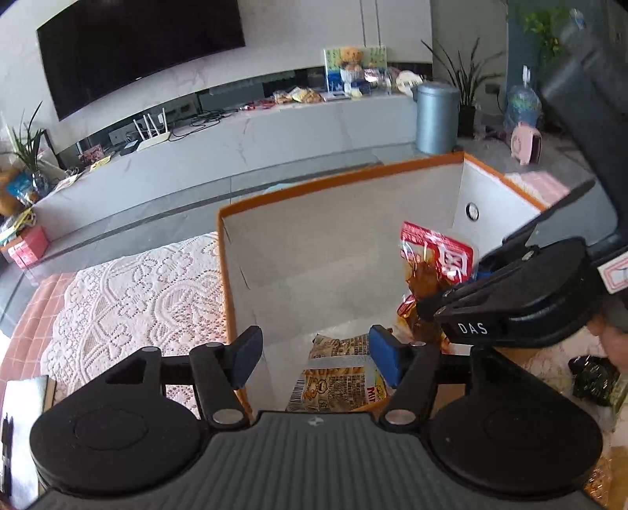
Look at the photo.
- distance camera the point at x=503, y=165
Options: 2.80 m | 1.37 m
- 1.37 m
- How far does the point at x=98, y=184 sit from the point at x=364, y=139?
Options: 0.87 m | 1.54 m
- 1.54 m
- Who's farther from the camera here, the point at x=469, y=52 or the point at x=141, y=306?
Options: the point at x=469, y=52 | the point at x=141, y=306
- the point at x=469, y=52
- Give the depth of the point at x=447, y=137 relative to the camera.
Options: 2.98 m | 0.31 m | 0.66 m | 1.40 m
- 1.40 m
